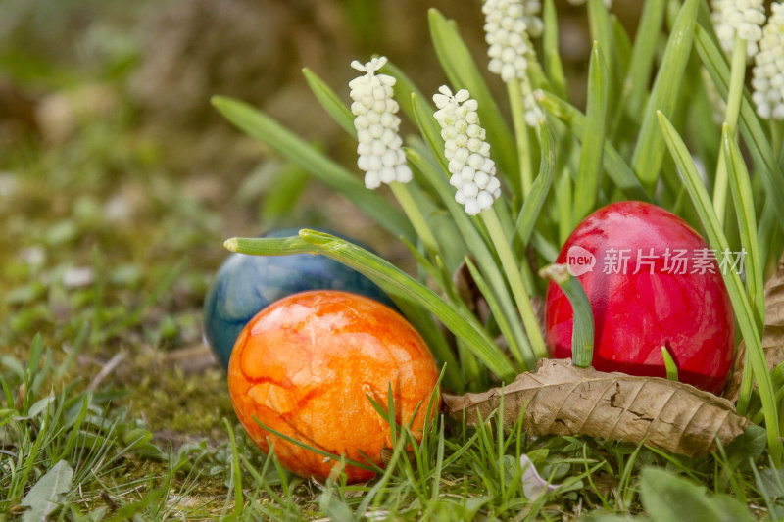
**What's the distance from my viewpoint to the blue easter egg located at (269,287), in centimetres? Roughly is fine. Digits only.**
28

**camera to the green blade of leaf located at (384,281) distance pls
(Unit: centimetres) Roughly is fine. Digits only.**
25

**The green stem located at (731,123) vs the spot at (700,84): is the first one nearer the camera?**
Yes.

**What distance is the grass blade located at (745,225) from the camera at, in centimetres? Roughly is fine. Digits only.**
23

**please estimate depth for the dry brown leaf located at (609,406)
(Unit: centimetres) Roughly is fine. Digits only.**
23

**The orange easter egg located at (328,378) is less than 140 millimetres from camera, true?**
No.

